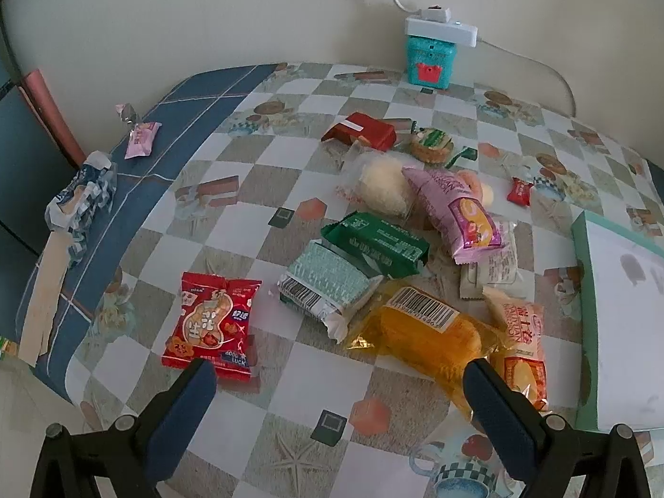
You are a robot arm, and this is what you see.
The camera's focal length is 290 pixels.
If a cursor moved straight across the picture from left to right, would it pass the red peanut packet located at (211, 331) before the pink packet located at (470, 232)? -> Yes.
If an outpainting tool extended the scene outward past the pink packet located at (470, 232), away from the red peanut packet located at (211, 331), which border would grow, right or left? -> Right.
